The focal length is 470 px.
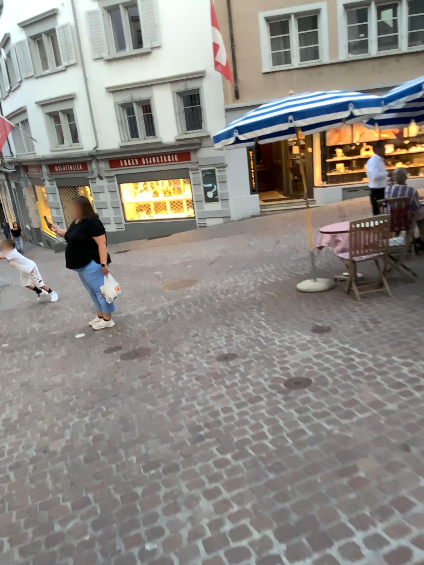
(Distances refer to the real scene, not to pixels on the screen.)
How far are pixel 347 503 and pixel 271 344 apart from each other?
2231mm

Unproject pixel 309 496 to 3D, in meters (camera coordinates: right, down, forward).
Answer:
(0.45, 1.02, 2.16)

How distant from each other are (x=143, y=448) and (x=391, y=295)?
325cm

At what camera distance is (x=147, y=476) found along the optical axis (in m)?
2.56

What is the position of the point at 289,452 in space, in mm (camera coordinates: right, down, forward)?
(424, 955, 2543)

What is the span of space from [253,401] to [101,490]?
1.16 meters

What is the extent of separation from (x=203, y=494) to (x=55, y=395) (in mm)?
2108

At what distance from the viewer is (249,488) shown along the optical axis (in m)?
2.31

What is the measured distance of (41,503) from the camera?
2502 millimetres

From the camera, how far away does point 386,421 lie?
2666mm

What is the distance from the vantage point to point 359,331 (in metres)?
4.18

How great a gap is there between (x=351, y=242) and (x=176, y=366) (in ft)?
7.41

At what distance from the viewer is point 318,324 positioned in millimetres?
4547

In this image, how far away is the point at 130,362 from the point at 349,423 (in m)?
2.36

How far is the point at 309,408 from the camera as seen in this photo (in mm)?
2979

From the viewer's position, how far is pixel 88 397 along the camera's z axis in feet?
12.5

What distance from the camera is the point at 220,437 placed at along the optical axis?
9.28 feet

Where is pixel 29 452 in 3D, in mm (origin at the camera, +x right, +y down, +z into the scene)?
(-1202, 1162, 3094)
